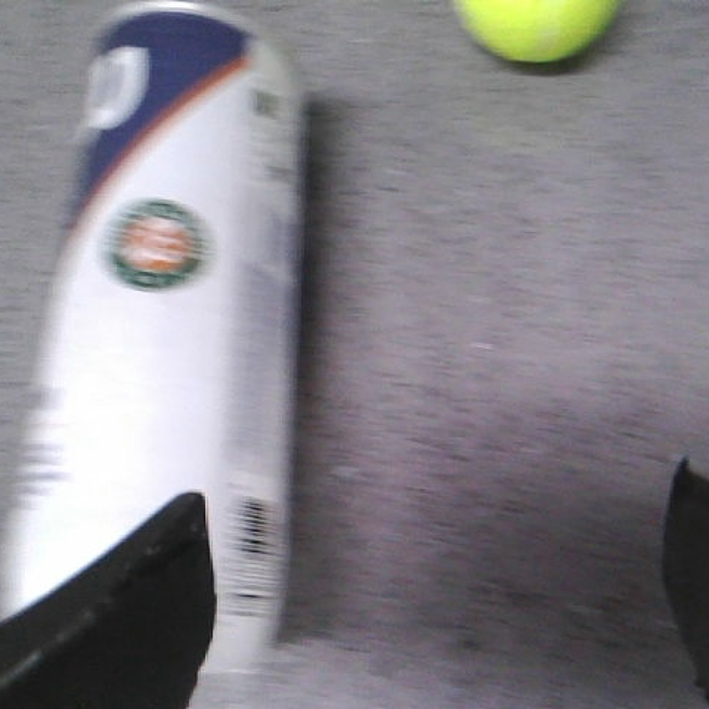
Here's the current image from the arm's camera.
Does the ray from the fingers go within 0.042 metres of the can at x=166, y=380?
A) Yes
B) No
Answer:
B
0.059 metres forward along the gripper axis — would that still leave it short of the can at x=166, y=380?
A) No
B) Yes
Answer:
B
